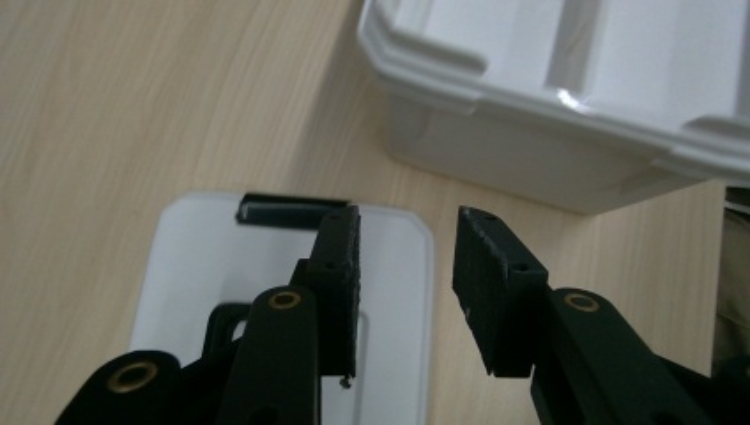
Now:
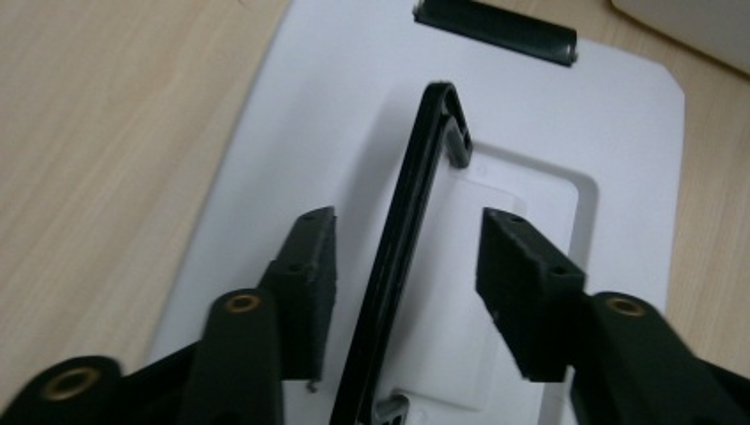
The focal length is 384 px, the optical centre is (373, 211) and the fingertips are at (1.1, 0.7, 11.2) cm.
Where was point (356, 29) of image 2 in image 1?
[201, 239]
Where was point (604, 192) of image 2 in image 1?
[372, 320]
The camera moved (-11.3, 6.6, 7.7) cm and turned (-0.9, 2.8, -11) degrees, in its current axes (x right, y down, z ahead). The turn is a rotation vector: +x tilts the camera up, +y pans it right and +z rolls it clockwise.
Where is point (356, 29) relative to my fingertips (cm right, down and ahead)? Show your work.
Same point in image 1: (201, 239)
Lens distortion: small
Corrected for the turn = (201, 239) rotated by (0.9, -2.8, 11) degrees = (176, 198)
Disparity in x = 176 - 356 = -180 px
Pixels from centre = 176 - 373 = -197 px
Depth = (focal length * move right - pixels from centre * move ahead) / disparity = (384 * (-11.3) - (-197) * 7.7) / (-180) = (-4339.2 - (-1516.9)) / (-180) = -2822.3 / (-180) = 15.7 cm
Right of the camera = (x - centre x) * depth / focal length = (356 - 373) * 15.7 / 384 = -0.7 cm
Down from the camera = (y - centre y) * depth / focal length = (29 - 211) * 15.7 / 384 = -7.4 cm
From the fingertips = (right, down, depth) - fingertips = (-0.7, -7.4, 15.7) - (1.1, 0.7, 11.2) = (-1.8, -8.1, 4.5) cm
Would the fingertips close on that exact spot? no
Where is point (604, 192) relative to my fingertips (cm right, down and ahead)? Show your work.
Same point in image 1: (372, 320)
Lens distortion: small
Corrected for the turn = (372, 320) rotated by (0.9, -2.8, 11) degrees = (333, 310)
Disparity in x = 333 - 604 = -271 px
Pixels from centre = 333 - 373 = -40 px
Depth = (focal length * move right - pixels from centre * move ahead) / disparity = (384 * (-11.3) - (-40) * 7.7) / (-271) = (-4339.2 - (-308)) / (-271) = -4031.2 / (-271) = 14.9 cm
Right of the camera = (x - centre x) * depth / focal length = (604 - 373) * 14.9 / 384 = 9.0 cm
Down from the camera = (y - centre y) * depth / focal length = (192 - 211) * 14.9 / 384 = -0.7 cm
From the fingertips = (right, down, depth) - fingertips = (9.0, -0.7, 14.9) - (1.1, 0.7, 11.2) = (7.9, -1.4, 3.7) cm
Would the fingertips close on that exact spot? no
